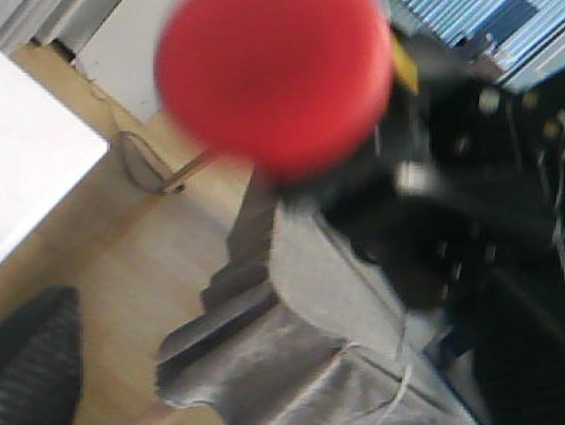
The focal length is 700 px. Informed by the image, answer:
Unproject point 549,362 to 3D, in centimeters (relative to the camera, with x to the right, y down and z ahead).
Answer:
(3.3, 1.9, 9.0)

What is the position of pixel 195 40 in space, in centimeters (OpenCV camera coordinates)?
(-2.1, -4.2, 16.8)

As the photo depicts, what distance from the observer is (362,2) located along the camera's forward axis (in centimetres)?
16.2

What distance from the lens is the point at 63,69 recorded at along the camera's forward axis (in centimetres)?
253.2

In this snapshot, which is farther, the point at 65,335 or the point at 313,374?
the point at 313,374

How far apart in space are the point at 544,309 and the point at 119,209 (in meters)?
2.208

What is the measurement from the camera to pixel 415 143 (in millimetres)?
181

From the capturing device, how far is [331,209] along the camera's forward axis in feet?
0.685

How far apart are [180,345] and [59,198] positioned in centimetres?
38.5

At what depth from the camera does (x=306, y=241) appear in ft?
3.856

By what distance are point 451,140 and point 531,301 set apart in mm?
124

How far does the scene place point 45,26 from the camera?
2.465 m

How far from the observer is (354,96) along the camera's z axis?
0.162 meters

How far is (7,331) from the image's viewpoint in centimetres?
9.8

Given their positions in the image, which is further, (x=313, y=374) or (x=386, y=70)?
(x=313, y=374)

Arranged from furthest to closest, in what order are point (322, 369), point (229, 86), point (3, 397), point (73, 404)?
point (322, 369)
point (229, 86)
point (73, 404)
point (3, 397)

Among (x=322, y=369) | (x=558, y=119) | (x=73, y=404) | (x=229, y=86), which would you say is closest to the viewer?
(x=73, y=404)

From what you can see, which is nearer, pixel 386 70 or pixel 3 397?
pixel 3 397

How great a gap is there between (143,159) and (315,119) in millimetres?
2423

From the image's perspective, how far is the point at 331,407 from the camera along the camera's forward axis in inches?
42.71

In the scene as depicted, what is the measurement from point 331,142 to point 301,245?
3.227ft

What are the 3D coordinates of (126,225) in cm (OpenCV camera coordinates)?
(-48.5, 3.8, 220.8)

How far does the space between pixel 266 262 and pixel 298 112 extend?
88.7 centimetres
